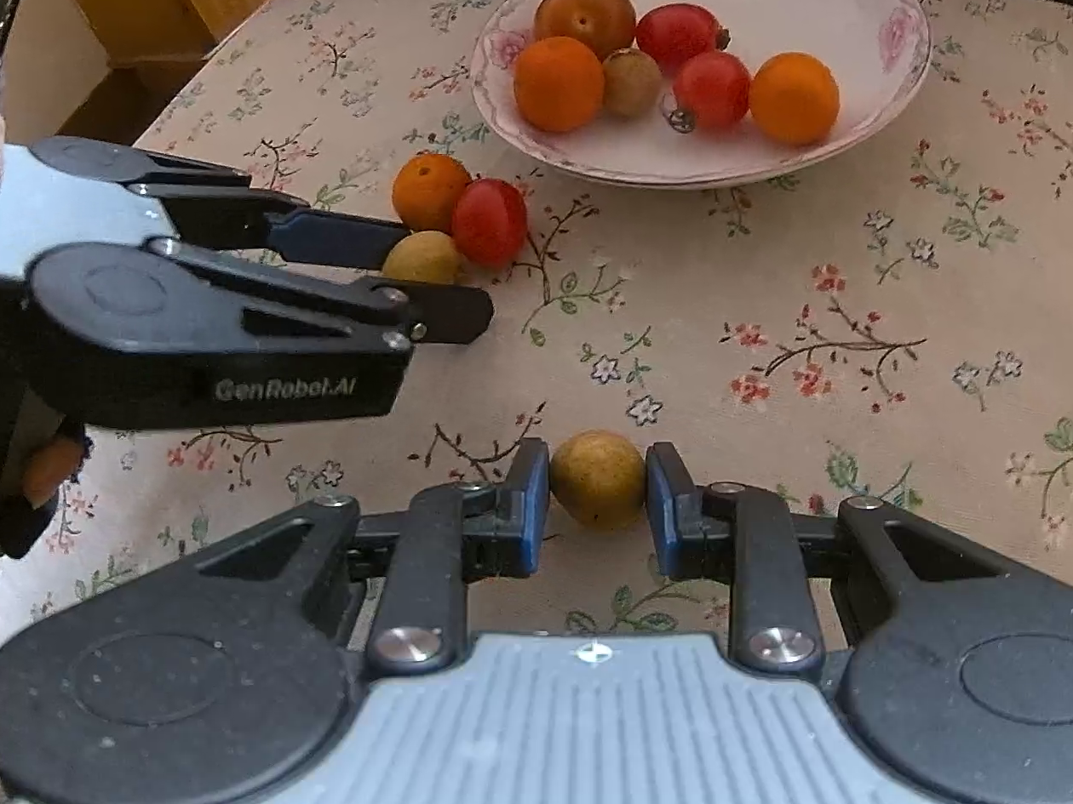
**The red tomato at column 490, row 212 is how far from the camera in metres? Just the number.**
0.21

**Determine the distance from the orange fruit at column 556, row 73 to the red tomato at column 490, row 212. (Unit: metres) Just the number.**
0.06

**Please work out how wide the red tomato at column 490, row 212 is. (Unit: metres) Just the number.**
0.03

